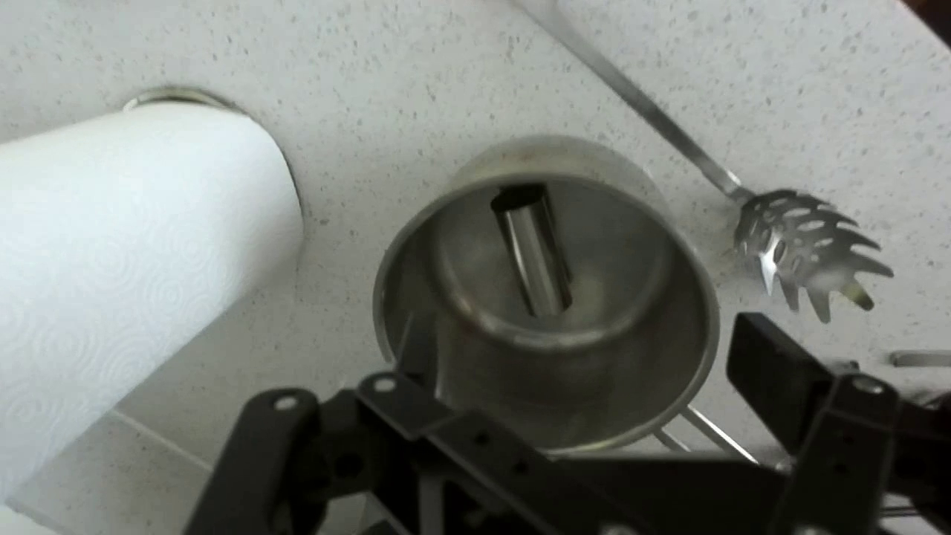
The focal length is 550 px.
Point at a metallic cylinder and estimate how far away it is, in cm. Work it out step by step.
Position in the image: (534, 257)
Opposite edges: (511, 256), (557, 243)
Span in pixels = sqrt((557 - 511)^2 + (256 - 243)^2) = 48 px
Real span ≈ 2.9 cm
Distance from the camera = focal length * real span / span in pixels = 550 * 2.9 / 48 = 33.2 cm
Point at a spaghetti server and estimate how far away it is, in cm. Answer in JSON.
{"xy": [802, 244], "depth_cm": 31.5}
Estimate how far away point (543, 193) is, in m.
0.325
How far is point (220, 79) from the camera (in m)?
0.350
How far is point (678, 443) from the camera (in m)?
0.420
